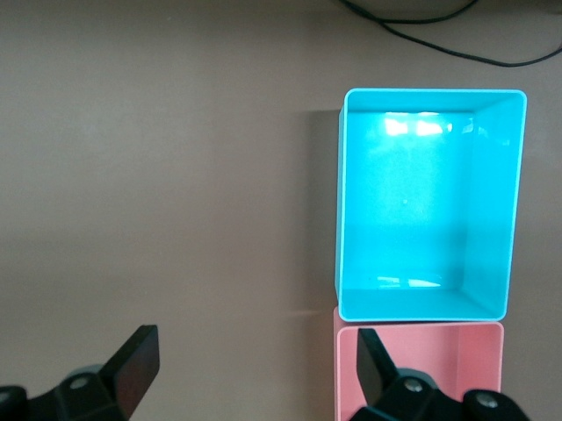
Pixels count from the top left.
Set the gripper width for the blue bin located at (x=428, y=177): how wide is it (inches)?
Best guess: 9.6 in.
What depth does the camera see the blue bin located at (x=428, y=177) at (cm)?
Looks like 55.3 cm.
